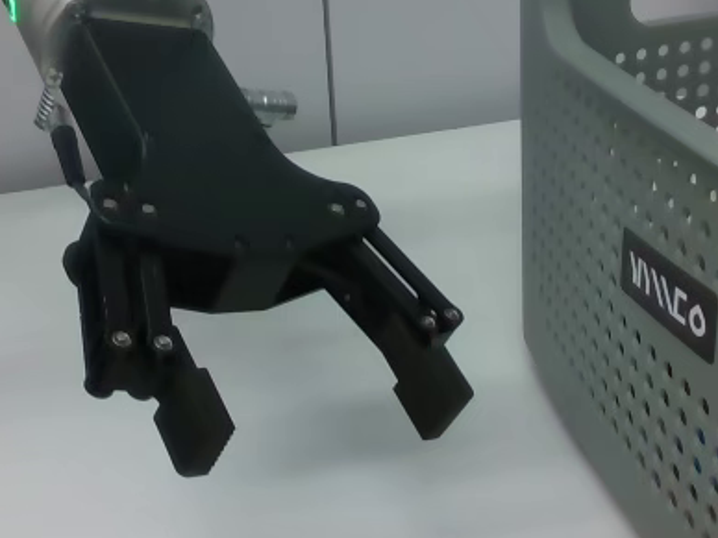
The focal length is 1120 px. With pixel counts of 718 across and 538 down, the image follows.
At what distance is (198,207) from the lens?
1.002 feet

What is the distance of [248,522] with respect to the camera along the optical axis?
0.409 m

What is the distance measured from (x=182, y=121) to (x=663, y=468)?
18.1 cm

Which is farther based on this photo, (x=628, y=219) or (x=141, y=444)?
(x=141, y=444)

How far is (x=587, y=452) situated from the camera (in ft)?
1.381

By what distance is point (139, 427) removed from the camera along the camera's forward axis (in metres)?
0.464

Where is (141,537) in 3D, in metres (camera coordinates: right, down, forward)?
(-0.079, 0.098, 0.404)

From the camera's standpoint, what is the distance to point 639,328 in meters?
0.354

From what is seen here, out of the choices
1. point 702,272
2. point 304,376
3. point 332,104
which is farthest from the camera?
point 332,104

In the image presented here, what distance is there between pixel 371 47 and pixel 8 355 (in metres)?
0.332

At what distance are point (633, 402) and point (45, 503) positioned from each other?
22.1 centimetres

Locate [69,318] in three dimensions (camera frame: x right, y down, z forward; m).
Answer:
(-0.143, 0.025, 0.547)

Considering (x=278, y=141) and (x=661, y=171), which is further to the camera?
(x=278, y=141)

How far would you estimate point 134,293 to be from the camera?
29.0 centimetres

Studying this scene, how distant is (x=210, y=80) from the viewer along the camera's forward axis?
33.9 cm

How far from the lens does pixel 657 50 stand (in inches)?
19.06

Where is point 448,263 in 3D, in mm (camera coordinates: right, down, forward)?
(46, -3, 576)

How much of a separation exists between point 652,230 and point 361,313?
3.47 inches

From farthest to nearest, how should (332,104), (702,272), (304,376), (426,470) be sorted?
(332,104)
(304,376)
(426,470)
(702,272)

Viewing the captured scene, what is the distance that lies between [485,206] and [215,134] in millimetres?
328

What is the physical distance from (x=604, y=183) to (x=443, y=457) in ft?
0.432

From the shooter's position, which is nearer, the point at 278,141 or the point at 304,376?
the point at 304,376

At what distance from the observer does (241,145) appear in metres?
0.327
